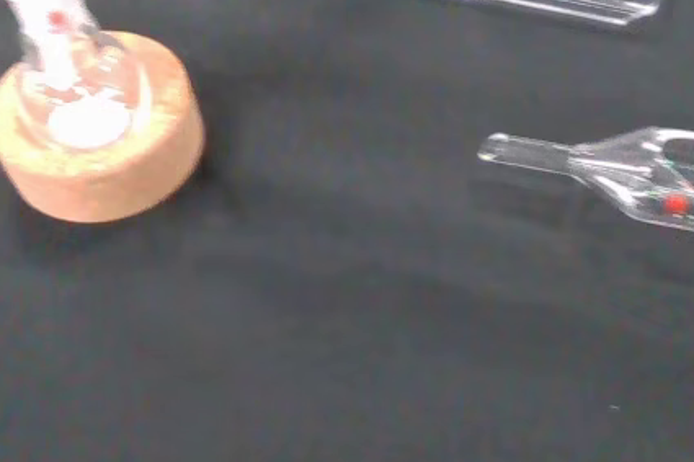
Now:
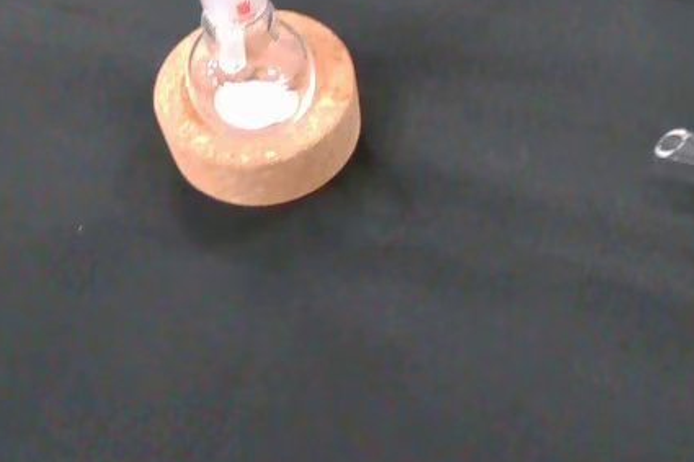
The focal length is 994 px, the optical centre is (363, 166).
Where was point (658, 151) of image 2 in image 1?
[482, 154]
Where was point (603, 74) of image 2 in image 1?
[439, 86]
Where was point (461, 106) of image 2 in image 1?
[301, 121]
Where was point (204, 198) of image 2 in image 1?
[43, 217]
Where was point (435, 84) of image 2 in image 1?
[277, 100]
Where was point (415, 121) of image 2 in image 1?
[256, 136]
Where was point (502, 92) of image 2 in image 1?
[341, 106]
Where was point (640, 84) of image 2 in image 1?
[474, 94]
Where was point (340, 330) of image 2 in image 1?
[165, 338]
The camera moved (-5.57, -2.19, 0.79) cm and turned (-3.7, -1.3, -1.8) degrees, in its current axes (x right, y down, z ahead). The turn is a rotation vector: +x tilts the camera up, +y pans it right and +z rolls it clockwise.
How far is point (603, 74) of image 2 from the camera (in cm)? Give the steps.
Match in image 1: (439, 86)
Lens distortion: small
With the camera's turn undone = (439, 86) rotated by (3.7, 1.3, 1.8) degrees = (466, 24)
Disparity in x = 466 - 603 = -137 px
Pixels from centre = 466 - 363 = 103 px
Depth = (focal length * move right - pixels from centre * move ahead) / disparity = (994 * (-5.57) - 103 * 0.79) / (-137) = (-5536.58 - 81.37) / (-137) = -5617.95 / (-137) = 41.0 cm
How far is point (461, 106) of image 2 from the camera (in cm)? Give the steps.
Match in image 1: (301, 121)
Lens distortion: small
With the camera's turn undone = (301, 121) rotated by (3.7, 1.3, 1.8) degrees = (326, 55)
Disparity in x = 326 - 461 = -135 px
Pixels from centre = 326 - 363 = -37 px
Depth = (focal length * move right - pixels from centre * move ahead) / disparity = (994 * (-5.57) - (-37) * 0.79) / (-135) = (-5536.58 - (-29.23)) / (-135) = -5507.35 / (-135) = 40.8 cm
